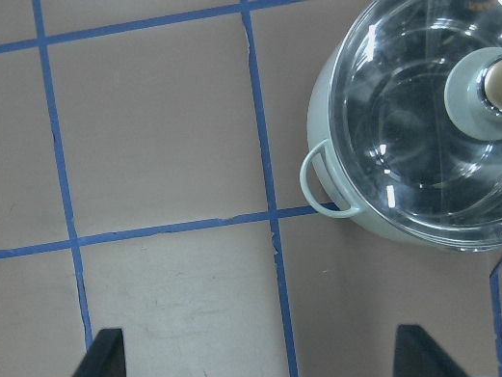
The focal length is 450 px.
hmm, the pot @ <416, 124>... left of my hand or right? Answer in a sentence.
Relative to my fingers, the pot @ <416, 124> is on my right.
From this vantage point, how far off is the pot @ <416, 124>, in centimeters? Answer in a sentence.
The camera is separated from the pot @ <416, 124> by 45 cm.
In the wrist cam, what up/down offset separates the end effector's pointing axis from the pot @ <416, 124>, in centimeters? Answer in a sentence.
From the hand camera's perspective, the pot @ <416, 124> is offset from the gripper centerline by 8 cm up.
